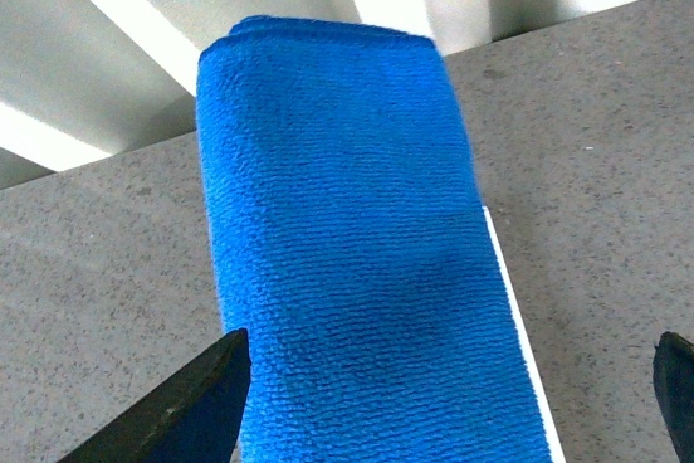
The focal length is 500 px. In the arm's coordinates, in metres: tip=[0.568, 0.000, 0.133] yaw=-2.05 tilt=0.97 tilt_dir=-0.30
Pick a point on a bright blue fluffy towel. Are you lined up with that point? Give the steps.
Bright blue fluffy towel: at (352, 288)
Spot straight below the gripper: (476, 394)
Gap right in the picture ≈ -0.036 m
Gap up in the picture ≈ 0.031 m
Picture right, in the arm's axes = (cos(yaw), sin(yaw)) = (cos(-2.05), sin(-2.05)) = (-0.461, -0.887)
Picture up, in the arm's axes = (-sin(yaw), cos(yaw)) = (0.887, -0.461)
Move = gap right × picture right + gap up × picture up = -0.036 × (-0.461, -0.887) + 0.031 × (0.887, -0.461) = (0.044, 0.018) m
Target = tip + move = (0.568, 0.000) + (0.044, 0.018) = (0.612, 0.018) m
Length of the move = √(0.044² + 0.018²) = 0.048 m
Lined up (within 0.02 m)? 0.048 ≥ 0.02, so no
